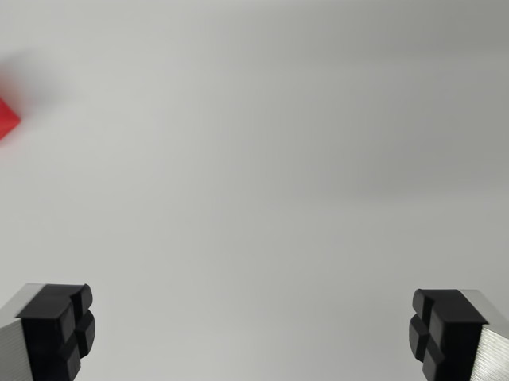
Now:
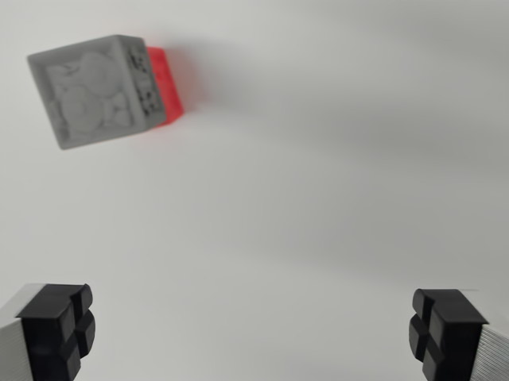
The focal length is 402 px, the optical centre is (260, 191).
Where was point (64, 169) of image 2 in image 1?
out of view
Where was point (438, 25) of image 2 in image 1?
out of view
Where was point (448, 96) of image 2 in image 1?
[225, 18]
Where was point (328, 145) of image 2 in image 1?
[149, 101]
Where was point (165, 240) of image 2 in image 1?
[64, 231]
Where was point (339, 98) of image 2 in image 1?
[137, 58]
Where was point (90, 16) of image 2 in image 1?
out of view
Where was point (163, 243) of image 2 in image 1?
[63, 234]
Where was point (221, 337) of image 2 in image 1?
[149, 296]
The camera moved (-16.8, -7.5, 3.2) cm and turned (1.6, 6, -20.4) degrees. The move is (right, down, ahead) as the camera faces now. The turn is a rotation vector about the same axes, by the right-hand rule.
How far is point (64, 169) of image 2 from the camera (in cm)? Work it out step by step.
Match in image 1: out of view, so can't triangulate
Depth ≈ 35.4 cm
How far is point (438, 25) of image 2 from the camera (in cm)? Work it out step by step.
Match in image 1: out of view, so can't triangulate
Depth ≈ 31.4 cm
